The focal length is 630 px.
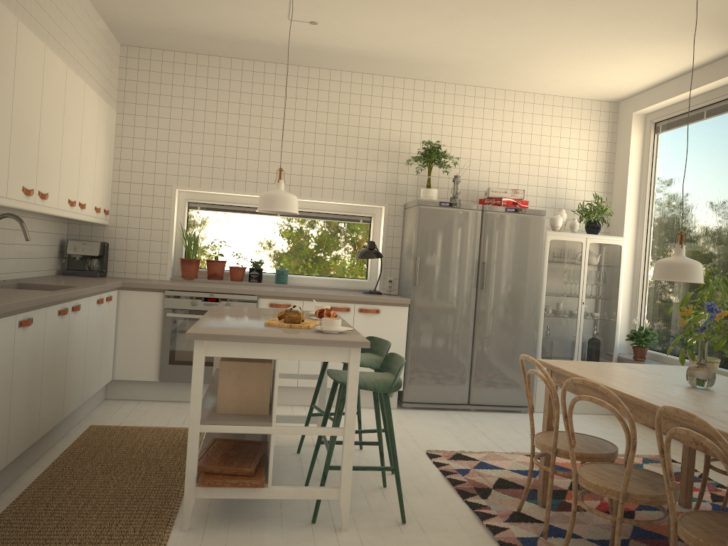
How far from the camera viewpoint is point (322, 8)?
14.0ft

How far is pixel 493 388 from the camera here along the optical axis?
211 inches

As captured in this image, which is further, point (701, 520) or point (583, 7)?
point (583, 7)

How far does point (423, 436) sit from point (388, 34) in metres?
2.94

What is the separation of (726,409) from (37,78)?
3750 millimetres

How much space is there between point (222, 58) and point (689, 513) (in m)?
4.84

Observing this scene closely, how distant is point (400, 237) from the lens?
575cm

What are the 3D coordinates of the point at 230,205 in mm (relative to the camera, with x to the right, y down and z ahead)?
(-1199, -569, 5671)

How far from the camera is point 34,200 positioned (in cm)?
361

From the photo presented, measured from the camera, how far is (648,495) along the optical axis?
2354mm

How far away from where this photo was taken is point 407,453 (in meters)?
4.05

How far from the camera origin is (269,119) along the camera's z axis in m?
5.54

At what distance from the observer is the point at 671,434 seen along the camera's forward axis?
208 centimetres

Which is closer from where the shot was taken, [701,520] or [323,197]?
[701,520]

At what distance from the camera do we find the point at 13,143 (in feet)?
10.7

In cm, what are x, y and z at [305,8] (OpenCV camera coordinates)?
(-40, -176, 429)

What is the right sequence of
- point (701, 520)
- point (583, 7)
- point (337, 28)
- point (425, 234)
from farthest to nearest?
point (425, 234) → point (337, 28) → point (583, 7) → point (701, 520)

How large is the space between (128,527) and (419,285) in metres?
3.10

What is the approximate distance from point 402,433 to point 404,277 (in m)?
1.49

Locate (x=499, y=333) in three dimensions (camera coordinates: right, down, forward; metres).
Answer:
(1.15, 0.56, 5.37)

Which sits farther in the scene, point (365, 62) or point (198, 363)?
point (365, 62)

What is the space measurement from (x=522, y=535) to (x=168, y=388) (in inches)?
122

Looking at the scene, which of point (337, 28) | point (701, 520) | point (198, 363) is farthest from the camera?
point (337, 28)
